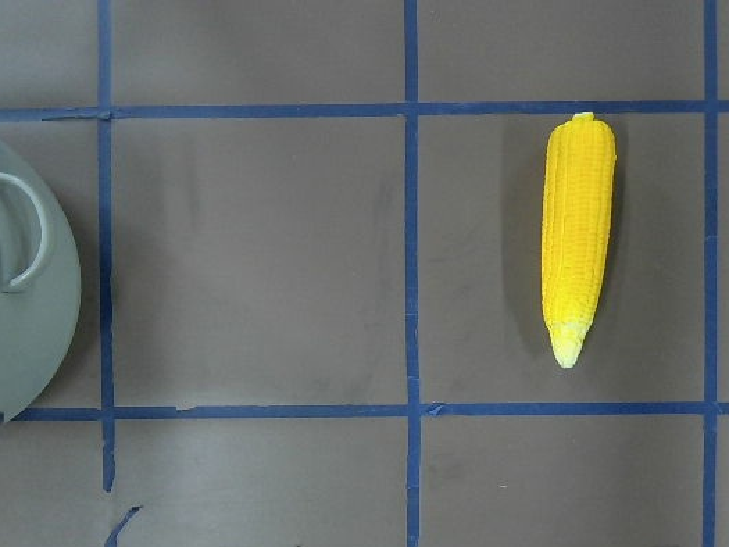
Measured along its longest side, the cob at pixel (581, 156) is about 0.188 metres.
